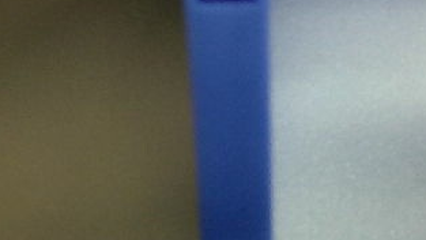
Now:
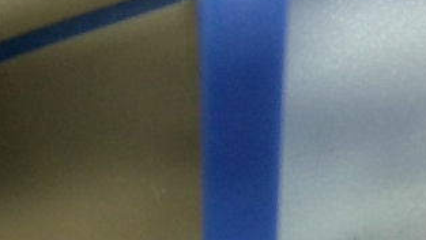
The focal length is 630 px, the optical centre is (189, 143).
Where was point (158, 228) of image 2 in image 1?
[102, 36]
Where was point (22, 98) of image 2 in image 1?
out of view
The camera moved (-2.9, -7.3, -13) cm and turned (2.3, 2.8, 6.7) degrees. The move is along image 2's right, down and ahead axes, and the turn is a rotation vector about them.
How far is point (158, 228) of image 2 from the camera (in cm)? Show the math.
In image 1: (102, 36)
Lens distortion: small
Without the rotation = (102, 36) rotated by (-2.3, -2.8, -6.7) degrees = (61, 74)
Disparity in y = 74 - 228 = -154 px
Pixels from centre = 74 - 143 = -69 px
Depth = (focal length * move down - pixels from centre * move ahead) / disparity = (630 * (-7.3) - (-69) * (-13)) / (-154) = (-4599 - 897) / (-154) = -5496 / (-154) = 35.7 cm
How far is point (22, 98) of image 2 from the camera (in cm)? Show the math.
In image 1: out of view, so can't triangulate
Estimated depth ≈ 33.4 cm
